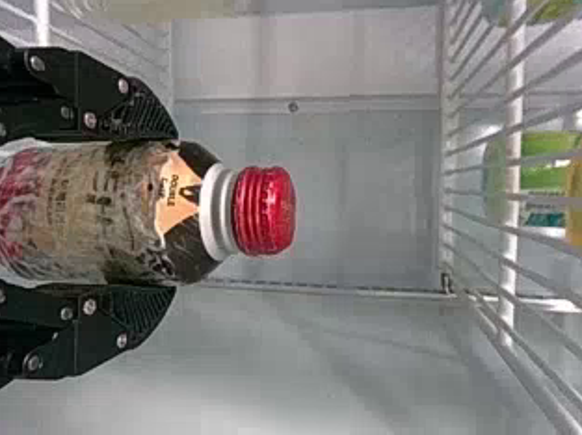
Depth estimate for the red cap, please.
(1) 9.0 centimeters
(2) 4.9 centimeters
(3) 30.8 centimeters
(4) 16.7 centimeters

4

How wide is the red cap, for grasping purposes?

2.7 centimeters.

